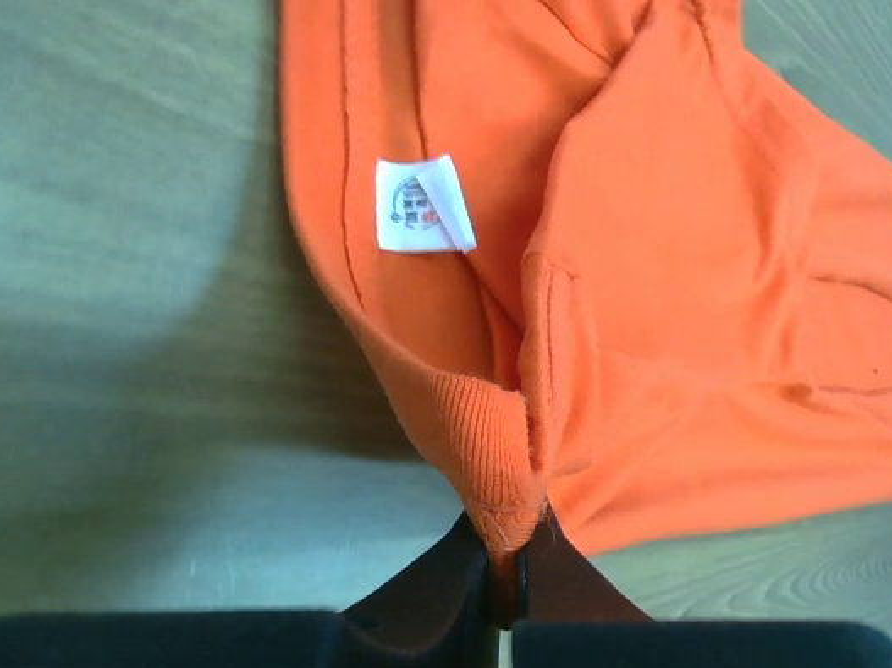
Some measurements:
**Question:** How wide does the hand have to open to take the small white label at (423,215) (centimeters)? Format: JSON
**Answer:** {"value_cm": 2.5}

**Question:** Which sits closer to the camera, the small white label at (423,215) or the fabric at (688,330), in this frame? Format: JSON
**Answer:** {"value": "small white label"}

